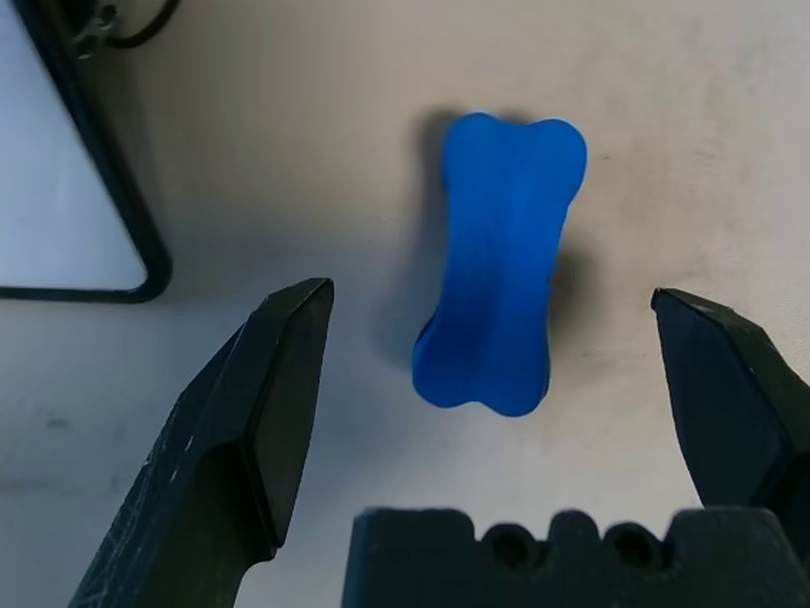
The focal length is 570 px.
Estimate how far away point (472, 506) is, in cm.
13.9
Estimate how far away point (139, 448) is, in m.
0.15
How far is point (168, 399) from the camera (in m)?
0.15
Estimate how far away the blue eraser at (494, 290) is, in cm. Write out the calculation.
Real size ≈ 6.1 cm
Opposite edges: (478, 401), (519, 124)
Size in the image = √((519 − 478)² + (401 − 124)²) = 280 px
Distance from the camera = focal length × real size ÷ size in the image = 570 × 6.1 ÷ 280 = 12.4 cm
